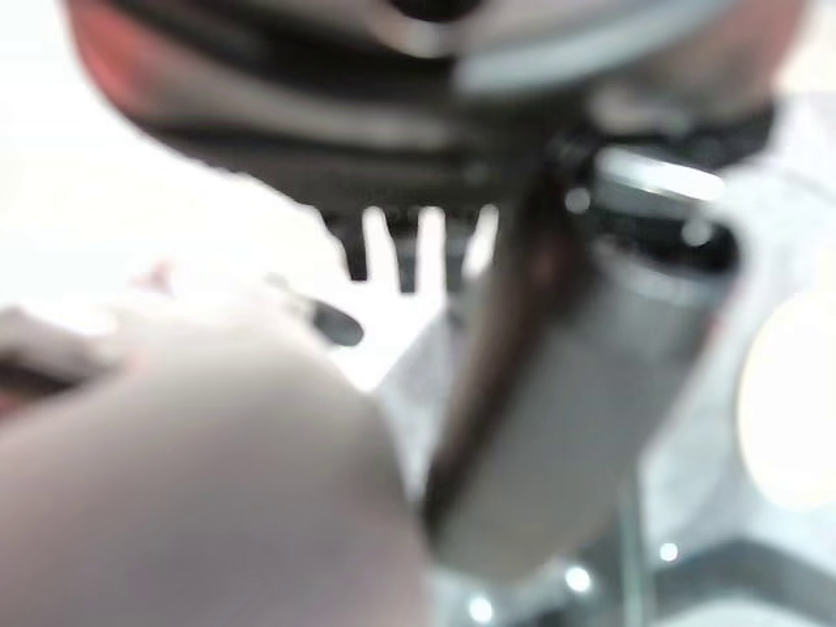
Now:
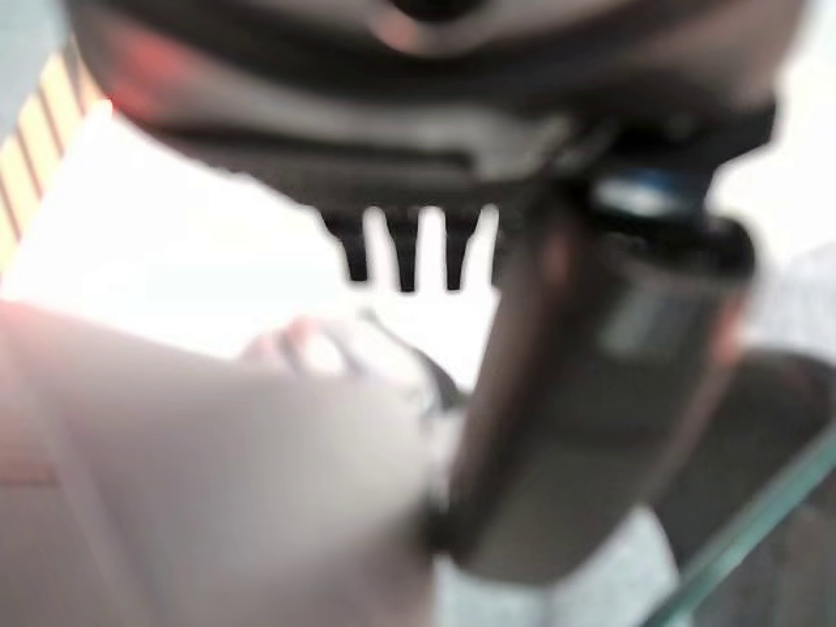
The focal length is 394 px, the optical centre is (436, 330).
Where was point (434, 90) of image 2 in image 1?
on the gripper
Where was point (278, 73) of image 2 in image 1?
on the gripper
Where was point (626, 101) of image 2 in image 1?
on the gripper
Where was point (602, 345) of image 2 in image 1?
on the gripper
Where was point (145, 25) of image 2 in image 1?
on the gripper
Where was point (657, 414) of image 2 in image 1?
on the gripper
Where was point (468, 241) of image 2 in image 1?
on the gripper
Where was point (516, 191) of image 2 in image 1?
on the gripper
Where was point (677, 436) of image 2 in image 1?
on the gripper
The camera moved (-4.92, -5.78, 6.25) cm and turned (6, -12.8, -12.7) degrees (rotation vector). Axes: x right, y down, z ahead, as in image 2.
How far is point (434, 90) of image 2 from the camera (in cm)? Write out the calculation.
Match in image 1: it moves with the camera, so can't triangulate
Depth ≈ 4.5 cm
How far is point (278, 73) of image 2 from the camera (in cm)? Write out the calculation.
Match in image 1: it moves with the camera, so can't triangulate
Depth ≈ 4.4 cm
